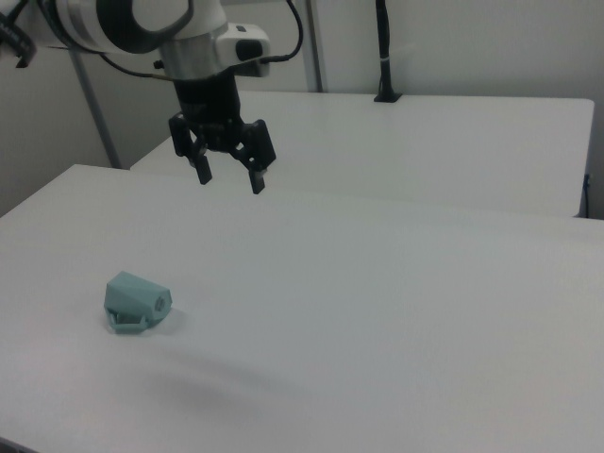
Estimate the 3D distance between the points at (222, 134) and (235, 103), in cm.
4.4
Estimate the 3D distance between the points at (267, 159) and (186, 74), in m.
0.146
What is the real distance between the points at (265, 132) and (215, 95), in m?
0.078
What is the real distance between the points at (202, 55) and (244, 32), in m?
0.067
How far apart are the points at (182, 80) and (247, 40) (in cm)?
9.3
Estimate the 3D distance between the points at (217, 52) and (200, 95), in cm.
5.6
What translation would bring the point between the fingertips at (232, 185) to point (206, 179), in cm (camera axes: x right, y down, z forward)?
-3.9, -0.9, 1.5
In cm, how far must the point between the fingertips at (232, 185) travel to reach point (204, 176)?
4.4
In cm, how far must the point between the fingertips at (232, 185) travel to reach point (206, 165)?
4.9
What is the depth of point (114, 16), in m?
0.543
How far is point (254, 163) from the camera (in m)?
0.739
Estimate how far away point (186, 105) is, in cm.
69.9
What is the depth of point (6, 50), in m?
0.575
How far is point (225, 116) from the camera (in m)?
0.705
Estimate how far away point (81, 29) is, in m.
0.568
